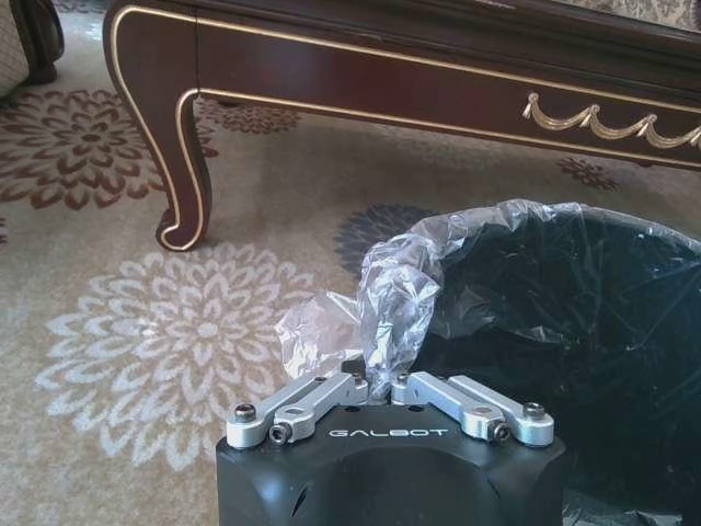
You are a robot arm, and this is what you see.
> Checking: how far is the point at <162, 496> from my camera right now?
51 centimetres.
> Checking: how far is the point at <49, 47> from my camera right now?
116 centimetres.
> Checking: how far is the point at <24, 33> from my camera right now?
108 centimetres.
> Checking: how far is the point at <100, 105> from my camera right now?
118 centimetres.
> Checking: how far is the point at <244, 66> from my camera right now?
61 centimetres.
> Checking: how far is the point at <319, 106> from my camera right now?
66 centimetres.
